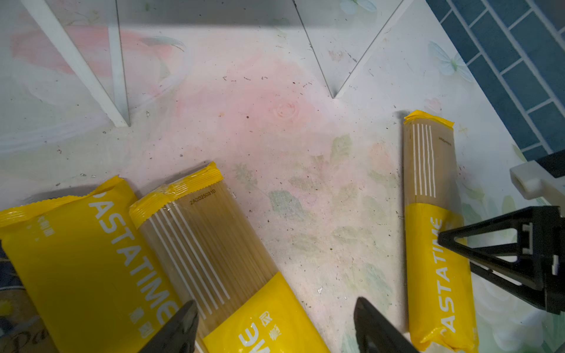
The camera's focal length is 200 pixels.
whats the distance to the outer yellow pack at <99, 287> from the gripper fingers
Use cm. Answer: The gap is 15.5 cm.
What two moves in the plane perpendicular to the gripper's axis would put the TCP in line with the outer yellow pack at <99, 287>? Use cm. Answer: Move 13.9 cm to the left and 4.6 cm down.
